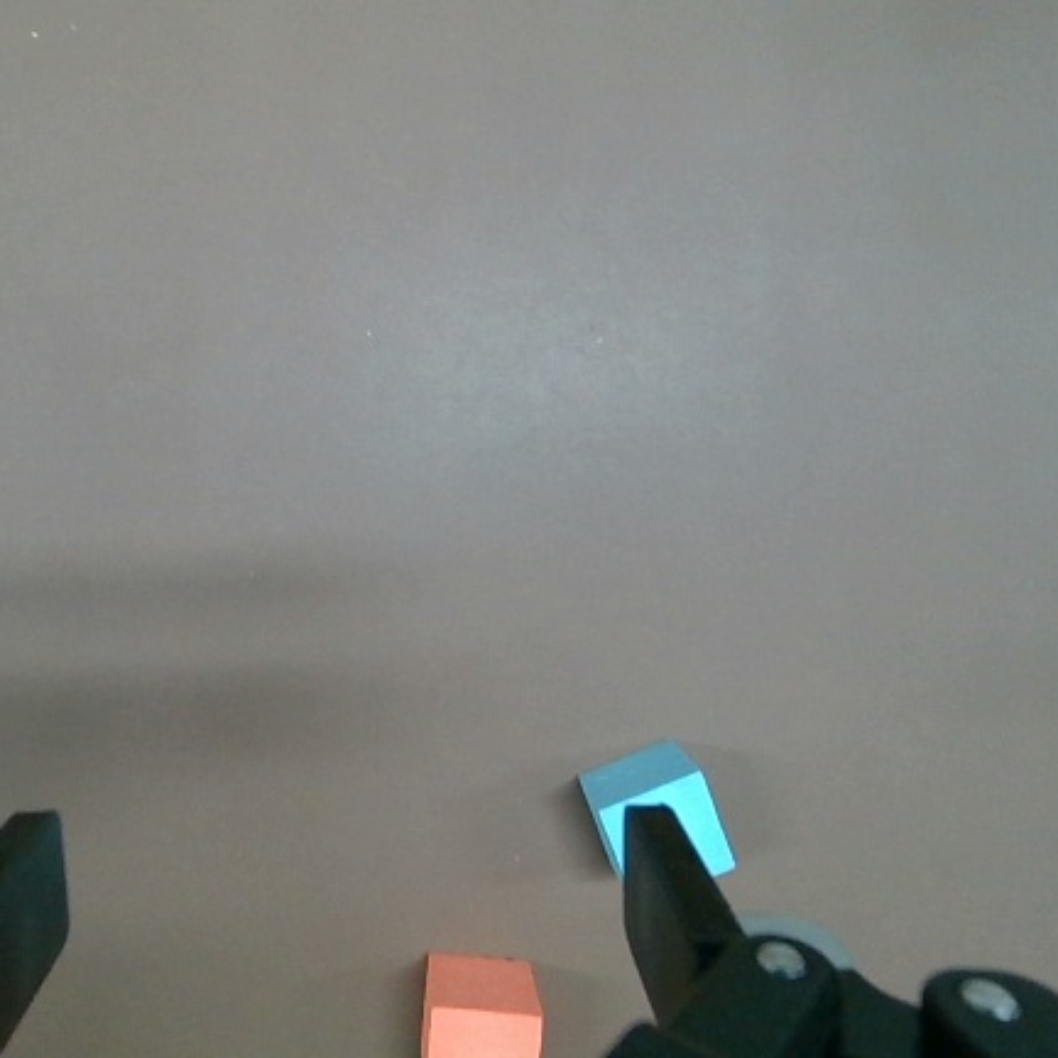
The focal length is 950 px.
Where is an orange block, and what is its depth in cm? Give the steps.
Position in the image: (483, 1002)
Edges: (424, 1005), (540, 1005)
Apparent size = 540 - 424 = 116 px
True size ~ 6.5 cm
Depth = focal length * true size / apparent size = 950 * 6.5 / 116 = 53.2 cm
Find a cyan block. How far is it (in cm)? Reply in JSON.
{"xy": [657, 775], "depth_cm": 53.2}
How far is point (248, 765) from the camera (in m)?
0.566
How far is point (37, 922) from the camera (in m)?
0.138
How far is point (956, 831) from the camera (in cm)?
57.9
